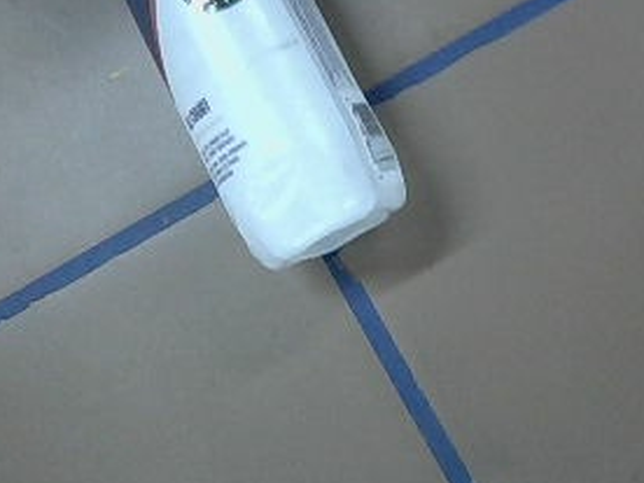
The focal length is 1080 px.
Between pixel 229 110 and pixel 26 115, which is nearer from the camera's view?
pixel 229 110

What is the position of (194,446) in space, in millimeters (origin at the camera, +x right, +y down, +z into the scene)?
(-57, 93, 508)

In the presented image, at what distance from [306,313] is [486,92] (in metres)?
0.131

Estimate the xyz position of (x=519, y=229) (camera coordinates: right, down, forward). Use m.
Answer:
(0.089, -0.005, 0.485)

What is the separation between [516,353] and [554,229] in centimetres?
5.8

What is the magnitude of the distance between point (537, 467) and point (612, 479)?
0.108 ft

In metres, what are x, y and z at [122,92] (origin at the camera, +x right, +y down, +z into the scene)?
(-0.093, -0.071, 0.520)

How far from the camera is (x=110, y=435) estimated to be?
515 millimetres

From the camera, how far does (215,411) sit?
1.664 ft

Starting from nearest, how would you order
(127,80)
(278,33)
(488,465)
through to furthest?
(278,33), (488,465), (127,80)

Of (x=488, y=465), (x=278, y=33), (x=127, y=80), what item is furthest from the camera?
(x=127, y=80)

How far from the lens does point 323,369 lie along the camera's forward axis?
499 millimetres

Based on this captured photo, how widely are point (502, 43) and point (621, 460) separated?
0.195 meters

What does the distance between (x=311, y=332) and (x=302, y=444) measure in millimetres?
50

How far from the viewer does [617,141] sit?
47.9 centimetres

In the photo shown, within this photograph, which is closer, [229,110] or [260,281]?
[229,110]

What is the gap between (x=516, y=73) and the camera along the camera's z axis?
19.21 inches

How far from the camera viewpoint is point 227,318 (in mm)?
508

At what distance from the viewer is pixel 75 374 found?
51.9cm

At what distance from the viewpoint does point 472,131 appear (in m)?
0.491

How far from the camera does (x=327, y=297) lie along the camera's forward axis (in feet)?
1.641

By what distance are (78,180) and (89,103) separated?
0.037 meters
